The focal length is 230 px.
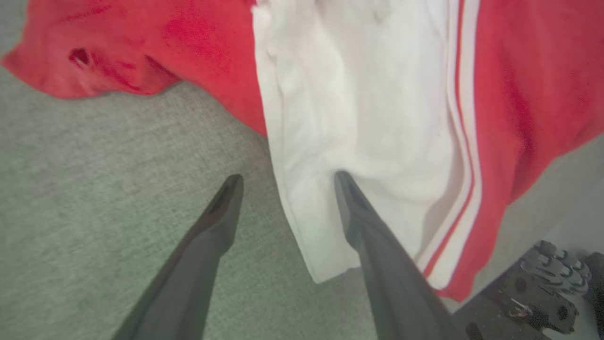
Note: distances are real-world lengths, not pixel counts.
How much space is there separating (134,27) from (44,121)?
0.197 feet

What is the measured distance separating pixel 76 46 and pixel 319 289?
153 millimetres

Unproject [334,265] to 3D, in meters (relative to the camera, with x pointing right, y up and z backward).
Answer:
(0.017, -0.051, -0.115)

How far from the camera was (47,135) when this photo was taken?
9.9cm

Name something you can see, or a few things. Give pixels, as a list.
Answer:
- garment (367, 94)

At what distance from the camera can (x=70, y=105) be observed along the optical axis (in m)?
0.103

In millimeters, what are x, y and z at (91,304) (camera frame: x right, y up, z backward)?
(-91, -62, -96)

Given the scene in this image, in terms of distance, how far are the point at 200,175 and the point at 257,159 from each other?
27 mm

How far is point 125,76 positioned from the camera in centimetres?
9.6

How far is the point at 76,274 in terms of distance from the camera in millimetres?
96

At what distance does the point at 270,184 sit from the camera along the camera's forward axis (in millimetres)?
114

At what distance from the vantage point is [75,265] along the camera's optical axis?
9.6 centimetres

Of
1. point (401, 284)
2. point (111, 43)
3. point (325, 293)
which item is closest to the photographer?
point (401, 284)

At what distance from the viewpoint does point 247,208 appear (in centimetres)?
11.1

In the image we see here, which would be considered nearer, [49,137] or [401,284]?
[401,284]

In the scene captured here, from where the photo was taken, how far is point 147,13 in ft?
0.322

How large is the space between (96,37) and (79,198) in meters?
0.069

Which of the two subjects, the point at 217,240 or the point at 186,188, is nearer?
the point at 217,240
